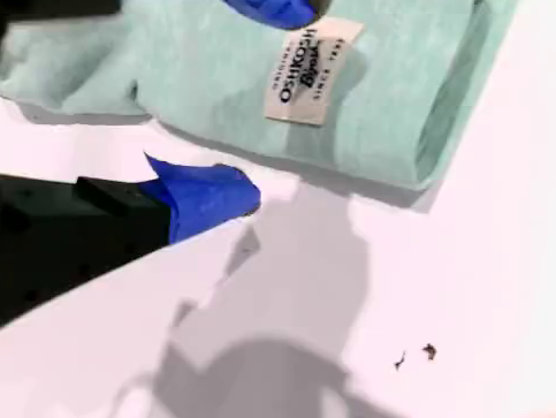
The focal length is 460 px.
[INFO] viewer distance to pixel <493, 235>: 89 mm
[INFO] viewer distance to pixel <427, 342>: 91 mm
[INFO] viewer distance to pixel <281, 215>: 116 mm
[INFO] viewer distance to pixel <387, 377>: 94 mm
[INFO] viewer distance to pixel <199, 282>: 126 mm
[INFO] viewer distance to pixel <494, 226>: 89 mm
